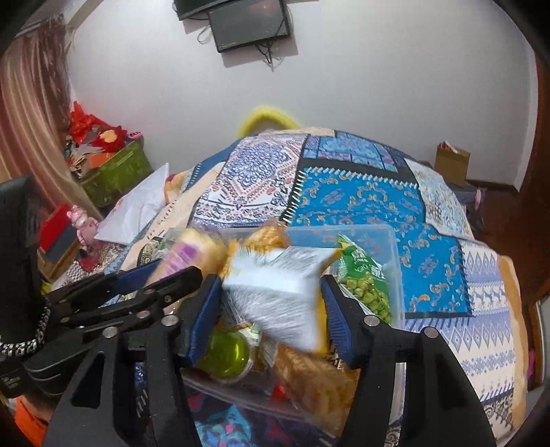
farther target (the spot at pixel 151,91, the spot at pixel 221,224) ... the spot at pixel 151,91
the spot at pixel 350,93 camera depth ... 923 millimetres
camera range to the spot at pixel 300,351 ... 119 millimetres
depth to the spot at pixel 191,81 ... 1008 millimetres
